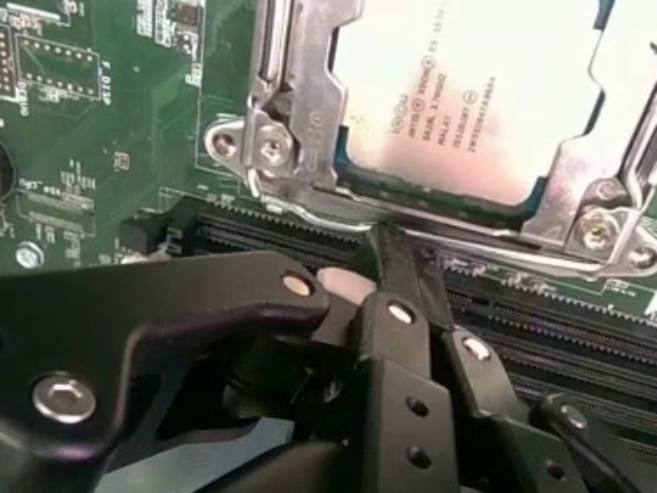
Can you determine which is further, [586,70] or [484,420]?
[586,70]

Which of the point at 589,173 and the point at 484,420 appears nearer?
the point at 484,420

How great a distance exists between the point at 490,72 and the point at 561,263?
46mm

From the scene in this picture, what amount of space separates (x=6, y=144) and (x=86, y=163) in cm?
2.2

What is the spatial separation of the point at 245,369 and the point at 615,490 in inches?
2.34

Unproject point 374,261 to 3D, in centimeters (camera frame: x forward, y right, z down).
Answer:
(14.1, 1.0, 0.3)

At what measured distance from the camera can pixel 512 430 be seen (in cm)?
9.7

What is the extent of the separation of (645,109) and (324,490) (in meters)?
0.094

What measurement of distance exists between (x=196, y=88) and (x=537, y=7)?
0.240ft

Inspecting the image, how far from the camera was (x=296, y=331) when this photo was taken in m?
0.107

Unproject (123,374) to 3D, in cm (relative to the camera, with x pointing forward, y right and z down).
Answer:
(7.6, -2.3, 1.4)

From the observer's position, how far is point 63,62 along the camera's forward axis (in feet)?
0.524

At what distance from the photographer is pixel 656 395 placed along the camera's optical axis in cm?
16.0

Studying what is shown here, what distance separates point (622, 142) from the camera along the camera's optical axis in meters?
0.132

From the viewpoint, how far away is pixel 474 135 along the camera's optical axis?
0.136 m

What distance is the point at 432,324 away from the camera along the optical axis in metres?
0.125

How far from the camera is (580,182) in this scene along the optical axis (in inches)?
5.38

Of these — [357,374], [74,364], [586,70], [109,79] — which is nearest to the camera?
[74,364]

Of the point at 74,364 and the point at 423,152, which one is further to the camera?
the point at 423,152

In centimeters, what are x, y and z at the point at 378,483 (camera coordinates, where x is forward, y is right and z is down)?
(7.3, 0.5, 2.6)

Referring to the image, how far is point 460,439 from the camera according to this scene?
10.3 centimetres

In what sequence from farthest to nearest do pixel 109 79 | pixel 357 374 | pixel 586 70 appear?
1. pixel 109 79
2. pixel 586 70
3. pixel 357 374
